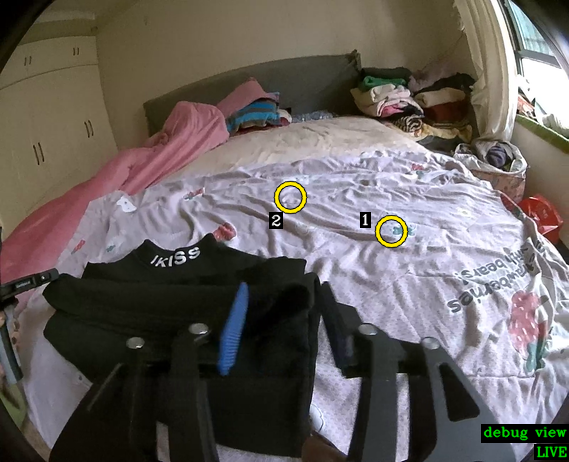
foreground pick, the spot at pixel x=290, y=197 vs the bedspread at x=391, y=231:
The bedspread at x=391, y=231
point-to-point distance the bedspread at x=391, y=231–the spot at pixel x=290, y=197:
21cm
